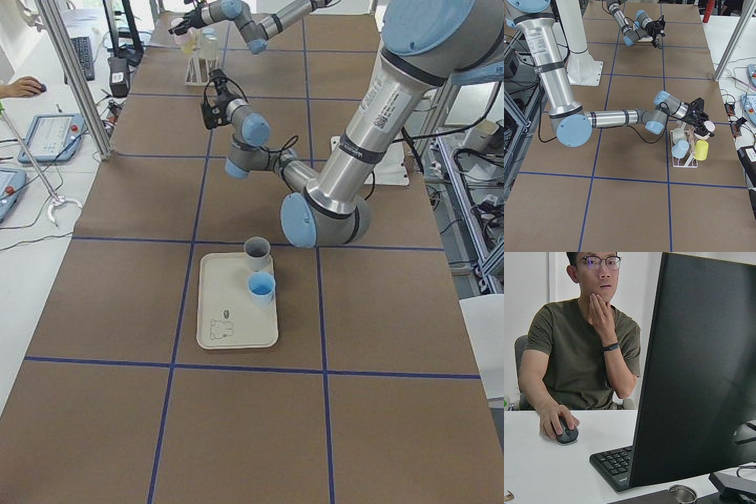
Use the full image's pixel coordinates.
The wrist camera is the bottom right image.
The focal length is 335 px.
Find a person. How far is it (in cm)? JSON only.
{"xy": [582, 334], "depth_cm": 129.2}
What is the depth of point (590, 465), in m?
0.781
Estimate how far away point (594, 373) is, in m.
1.326
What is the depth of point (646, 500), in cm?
57.9
